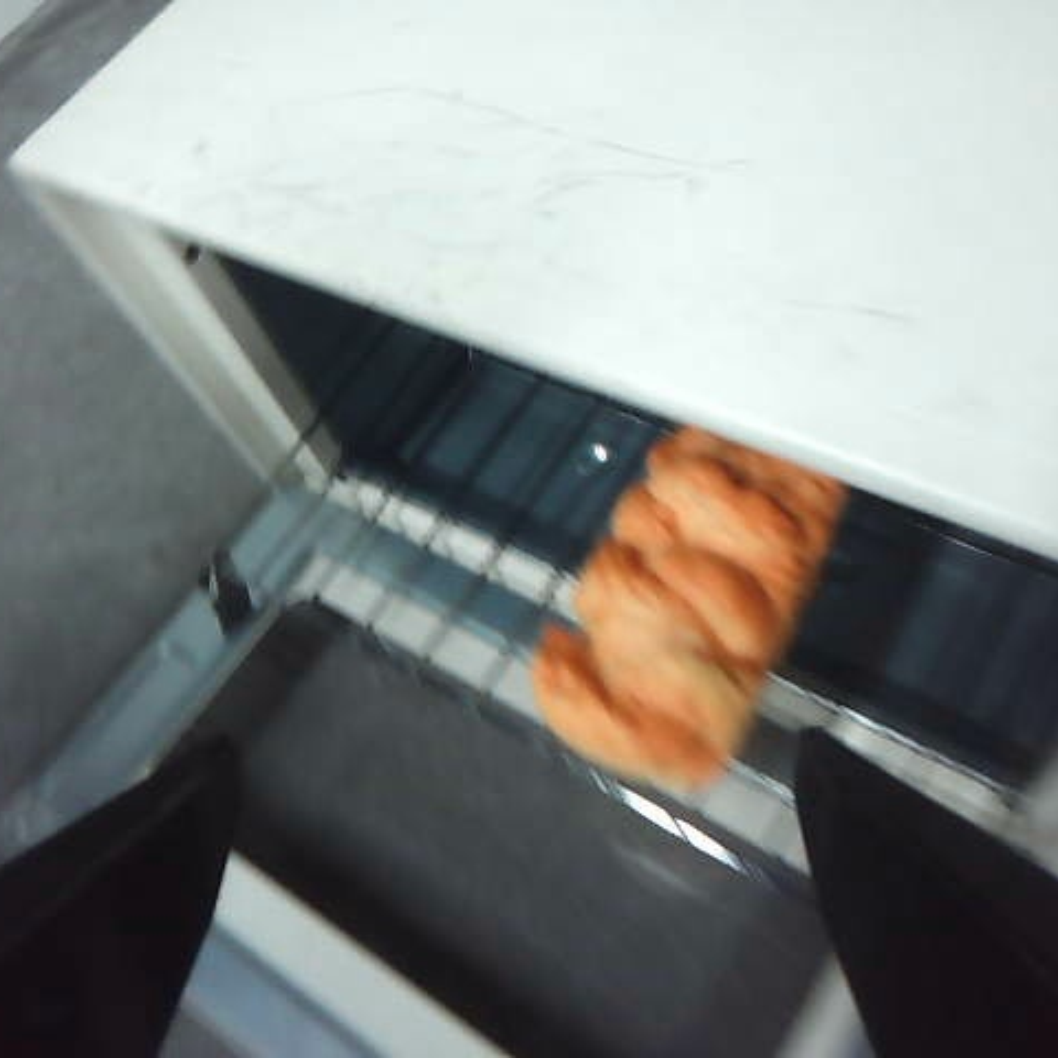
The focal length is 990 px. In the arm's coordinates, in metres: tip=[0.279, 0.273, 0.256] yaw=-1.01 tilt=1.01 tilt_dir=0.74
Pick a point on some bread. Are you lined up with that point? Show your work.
Bread: pixel (691, 596)
Spot straight below the gripper: (709, 1047)
Error right in the image ≈ 0.017 m
Error up in the image ≈ 0.081 m
Image right, in the arm's axes = (cos(yaw), sin(yaw)) = (cos(-1.01), sin(-1.01)) = (0.532, -0.847)
Image up, in the arm's axes = (-sin(yaw), cos(yaw)) = (0.847, 0.532)
Move = error right · image right + error up · image up = 0.017 · (0.532, -0.847) + 0.081 · (0.847, 0.532) = (0.078, 0.029) m
Target = tip + move = (0.279, 0.273) + (0.078, 0.029) = (0.357, 0.302) m
Distance to move = √(0.078² + 0.029²) = 0.083 m
Lined up (within 0.02 m)? 0.083 ≥ 0.02, so no
